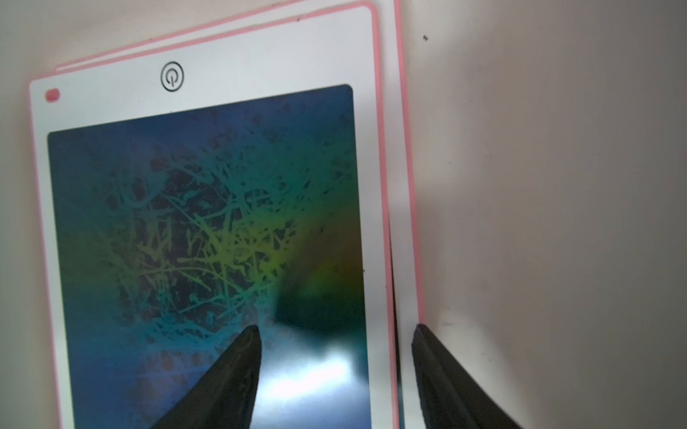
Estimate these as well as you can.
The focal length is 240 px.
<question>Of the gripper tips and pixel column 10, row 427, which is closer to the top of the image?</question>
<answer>The gripper tips are closer to the top edge than pixel column 10, row 427.</answer>
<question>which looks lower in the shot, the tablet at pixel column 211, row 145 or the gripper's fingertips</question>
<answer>The gripper's fingertips are lower in the shot.</answer>
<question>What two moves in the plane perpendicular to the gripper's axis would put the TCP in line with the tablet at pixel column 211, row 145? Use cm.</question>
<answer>You'd move 5.8 centimetres to the left and 6.3 centimetres up.</answer>
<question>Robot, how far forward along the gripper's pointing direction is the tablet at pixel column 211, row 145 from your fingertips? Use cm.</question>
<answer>The tablet at pixel column 211, row 145 is 4.5 centimetres ahead.</answer>
